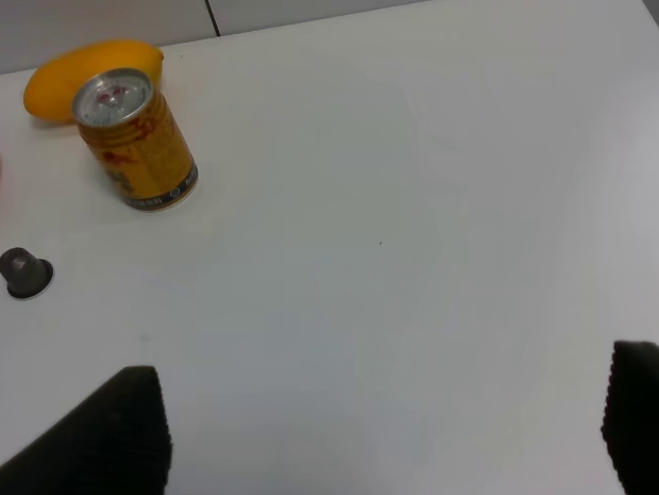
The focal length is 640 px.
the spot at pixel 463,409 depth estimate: 37 cm.
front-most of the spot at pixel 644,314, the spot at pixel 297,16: The spot at pixel 644,314.
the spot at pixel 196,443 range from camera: 39 cm.
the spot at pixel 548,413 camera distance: 37 cm.
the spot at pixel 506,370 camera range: 39 cm.
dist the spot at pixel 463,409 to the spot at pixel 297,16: 44 cm.
